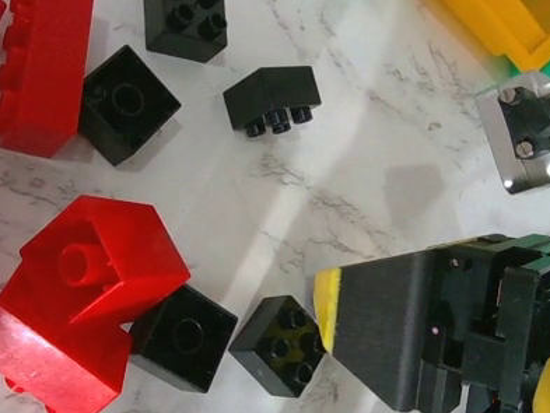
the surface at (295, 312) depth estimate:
23.7 centimetres
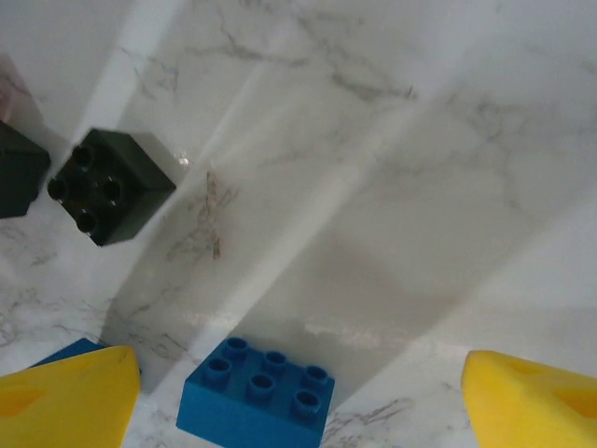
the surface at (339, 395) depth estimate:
14.2 centimetres
